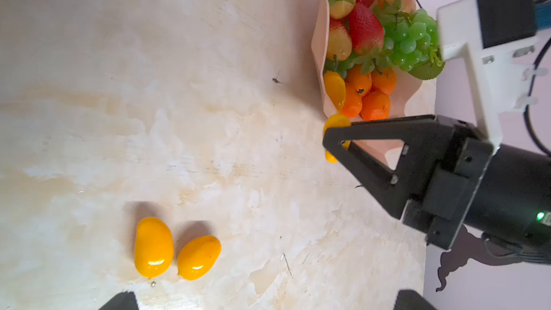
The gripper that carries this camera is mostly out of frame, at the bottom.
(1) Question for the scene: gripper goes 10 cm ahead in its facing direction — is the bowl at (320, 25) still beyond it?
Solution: yes
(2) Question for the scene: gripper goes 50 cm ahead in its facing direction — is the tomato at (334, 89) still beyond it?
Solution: no
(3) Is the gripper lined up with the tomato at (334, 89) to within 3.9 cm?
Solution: no
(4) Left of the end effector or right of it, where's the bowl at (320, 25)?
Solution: right
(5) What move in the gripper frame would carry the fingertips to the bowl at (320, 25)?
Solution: 5.6 cm to the right, 7.3 cm up and 22.3 cm forward
